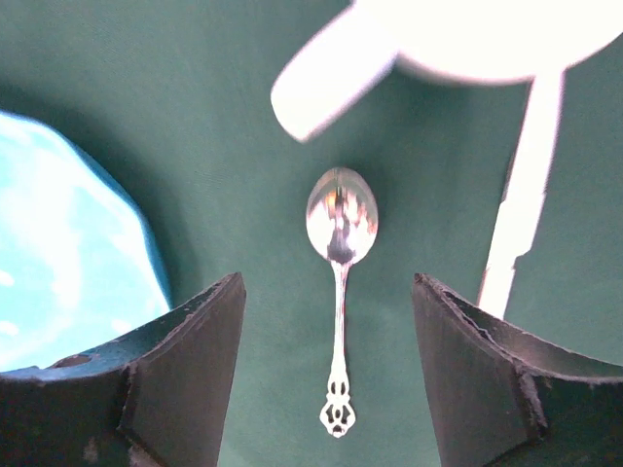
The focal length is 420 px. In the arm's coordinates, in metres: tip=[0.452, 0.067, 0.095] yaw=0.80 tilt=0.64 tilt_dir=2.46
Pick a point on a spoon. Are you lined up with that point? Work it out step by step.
Spoon: at (341, 211)
Going straight down, the gripper lands at: (335, 243)
Offset right in the image ≈ 0.002 m
Offset up in the image ≈ 0.015 m
Image right, in the arm's axes = (cos(yaw), sin(yaw)) = (cos(0.80), sin(0.80)) = (0.697, 0.717)
Image up, in the arm's axes = (-sin(yaw), cos(yaw)) = (-0.717, 0.697)
Move = offset right × image right + offset up × image up = 0.002 × (0.697, 0.717) + 0.015 × (-0.717, 0.697) = (-0.009, 0.012) m
Goal = tip + move = (0.452, 0.067) + (-0.009, 0.012) = (0.443, 0.079) m
Length of the move = √((-0.009)² + 0.012²) = 0.015 m
Lined up (within 0.02 m)? 0.015 < 0.02, so yes
